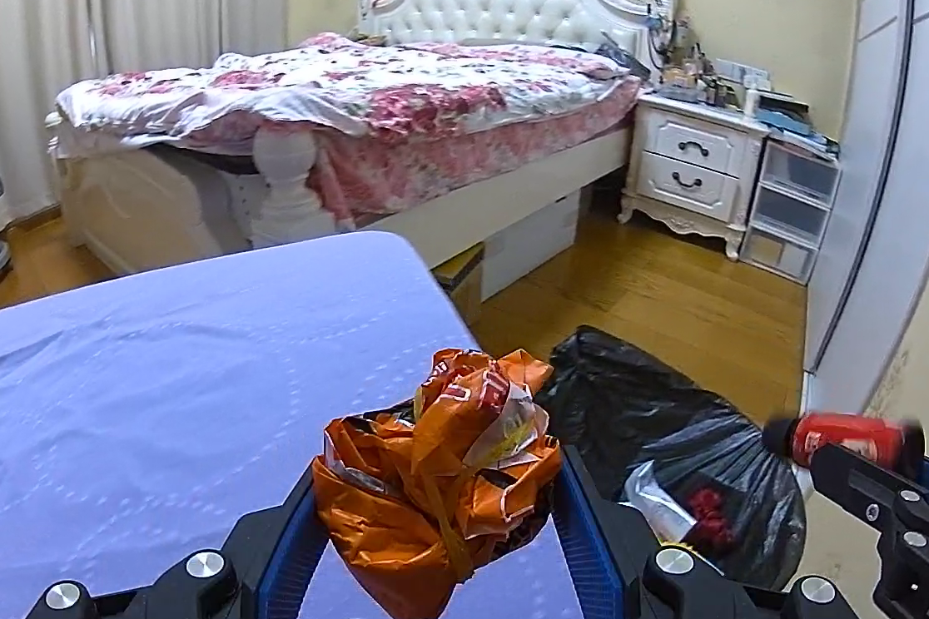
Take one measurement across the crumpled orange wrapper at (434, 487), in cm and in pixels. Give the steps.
Real size ~ 4.9 cm
Opposite edges: (338, 551), (545, 414)
Apparent size = sqrt((545 - 338)**2 + (551 - 414)**2) = 248 px
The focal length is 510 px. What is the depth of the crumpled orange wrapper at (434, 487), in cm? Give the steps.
Depth = focal length * real size / apparent size = 510 * 4.9 / 248 = 10.1 cm
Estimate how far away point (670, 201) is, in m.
1.809
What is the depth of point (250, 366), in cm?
26.9
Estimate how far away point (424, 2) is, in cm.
238.5
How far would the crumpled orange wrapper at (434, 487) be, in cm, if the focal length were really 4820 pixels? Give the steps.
Depth = focal length * real size / apparent size = 4820 * 4.9 / 248 = 95.2 cm
